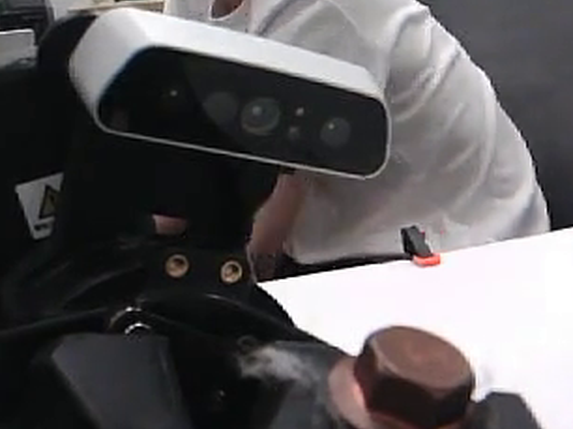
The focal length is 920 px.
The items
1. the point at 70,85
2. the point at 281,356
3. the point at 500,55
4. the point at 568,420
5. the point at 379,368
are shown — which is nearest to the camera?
the point at 379,368

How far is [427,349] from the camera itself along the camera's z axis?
0.362ft

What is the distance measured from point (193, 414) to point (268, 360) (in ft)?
0.079

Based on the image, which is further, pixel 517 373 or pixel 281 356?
pixel 517 373

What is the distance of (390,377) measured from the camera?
10.4cm

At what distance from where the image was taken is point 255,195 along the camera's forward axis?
22.4cm

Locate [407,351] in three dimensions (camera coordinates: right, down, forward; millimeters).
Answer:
(14, 16, 109)

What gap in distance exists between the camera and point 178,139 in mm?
211

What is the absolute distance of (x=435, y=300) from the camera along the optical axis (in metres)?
0.598

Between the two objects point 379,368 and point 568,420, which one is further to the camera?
point 568,420

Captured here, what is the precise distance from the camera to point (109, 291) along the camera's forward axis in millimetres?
197

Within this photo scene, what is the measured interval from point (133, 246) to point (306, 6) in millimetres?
647

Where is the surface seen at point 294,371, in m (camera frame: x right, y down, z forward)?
(0.002, 0.030, 0.175)

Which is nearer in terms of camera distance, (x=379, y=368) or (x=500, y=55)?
(x=379, y=368)

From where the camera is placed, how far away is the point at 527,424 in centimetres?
10.3

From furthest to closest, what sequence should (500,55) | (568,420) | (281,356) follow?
(500,55) → (568,420) → (281,356)

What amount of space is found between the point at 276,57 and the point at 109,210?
5.3 cm

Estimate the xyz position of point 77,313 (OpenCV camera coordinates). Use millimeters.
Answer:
(-40, 19, 183)

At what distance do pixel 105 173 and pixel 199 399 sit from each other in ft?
0.198

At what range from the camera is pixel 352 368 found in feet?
0.371

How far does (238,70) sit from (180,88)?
14 mm

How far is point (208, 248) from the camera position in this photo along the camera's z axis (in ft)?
0.706
